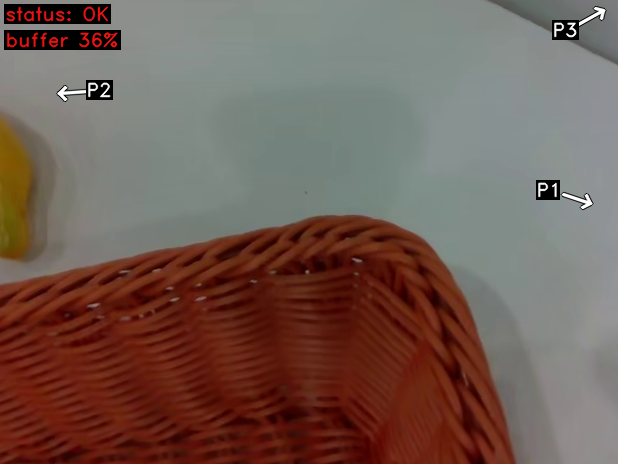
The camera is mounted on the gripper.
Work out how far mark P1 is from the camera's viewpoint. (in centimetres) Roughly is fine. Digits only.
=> 30
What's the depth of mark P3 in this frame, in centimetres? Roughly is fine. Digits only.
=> 32
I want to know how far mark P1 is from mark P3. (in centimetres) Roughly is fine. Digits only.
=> 10
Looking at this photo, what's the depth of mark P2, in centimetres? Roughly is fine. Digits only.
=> 34
